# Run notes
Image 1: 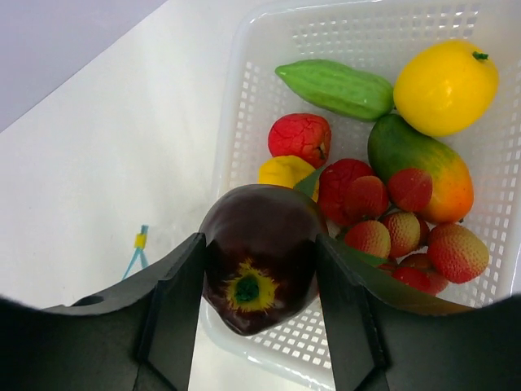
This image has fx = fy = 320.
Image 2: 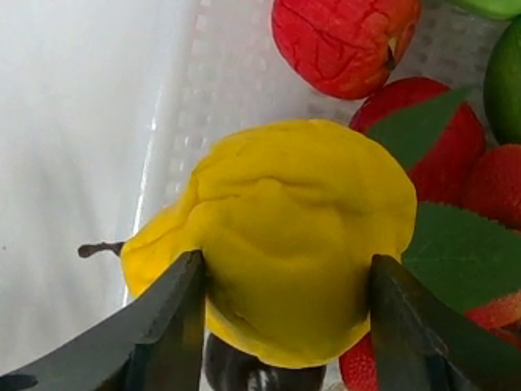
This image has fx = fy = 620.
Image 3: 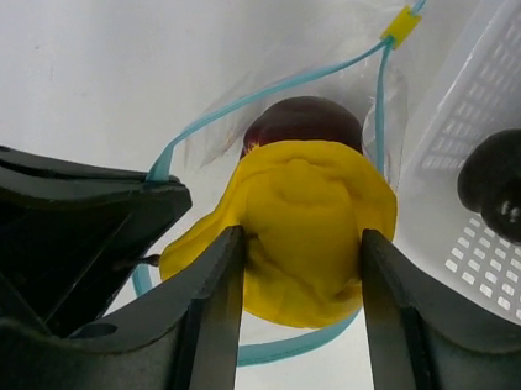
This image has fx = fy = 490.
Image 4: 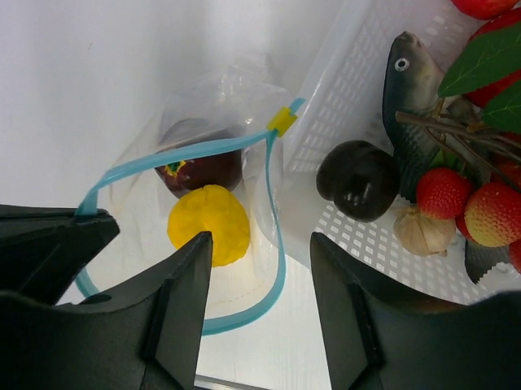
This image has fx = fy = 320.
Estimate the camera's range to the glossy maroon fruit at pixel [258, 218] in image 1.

Around 13.2 centimeters.

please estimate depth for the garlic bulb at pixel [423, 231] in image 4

Around 24.3 centimeters.

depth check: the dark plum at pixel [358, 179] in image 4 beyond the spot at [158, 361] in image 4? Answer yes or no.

Yes

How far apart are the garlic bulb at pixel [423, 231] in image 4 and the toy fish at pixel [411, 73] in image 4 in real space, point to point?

Looks like 11.9 centimeters.

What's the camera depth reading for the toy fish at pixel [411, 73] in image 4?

I'd estimate 23.1 centimeters.

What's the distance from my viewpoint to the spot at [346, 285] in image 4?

It's about 8.6 centimeters away.

